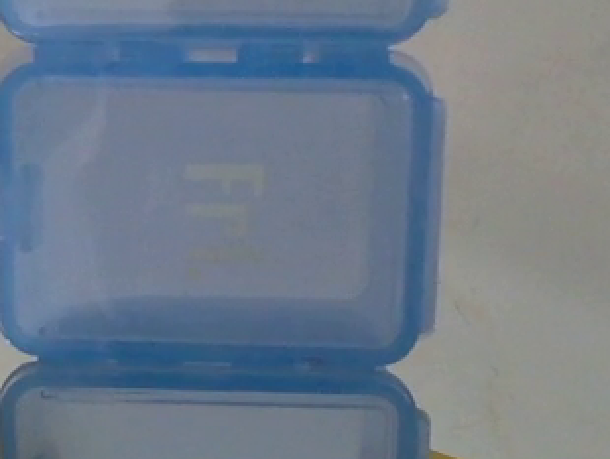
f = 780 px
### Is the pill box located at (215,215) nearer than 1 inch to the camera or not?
no

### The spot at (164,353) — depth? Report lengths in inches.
2.7

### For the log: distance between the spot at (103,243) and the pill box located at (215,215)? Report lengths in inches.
0.4

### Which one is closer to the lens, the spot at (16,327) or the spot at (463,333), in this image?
spot at (16,327)

